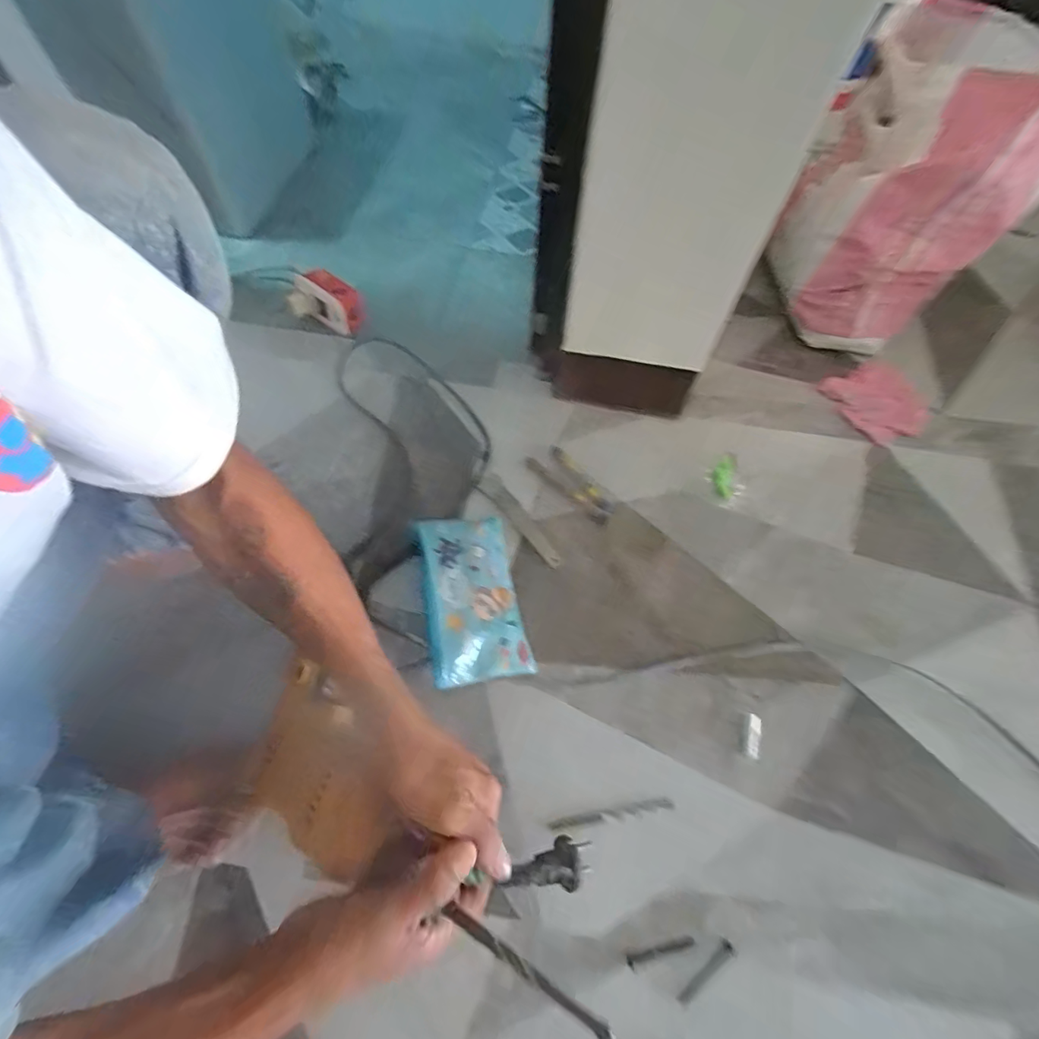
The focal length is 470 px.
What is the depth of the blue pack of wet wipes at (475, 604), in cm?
51.6
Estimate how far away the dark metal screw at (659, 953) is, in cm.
38.9
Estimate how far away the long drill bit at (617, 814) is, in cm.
43.3
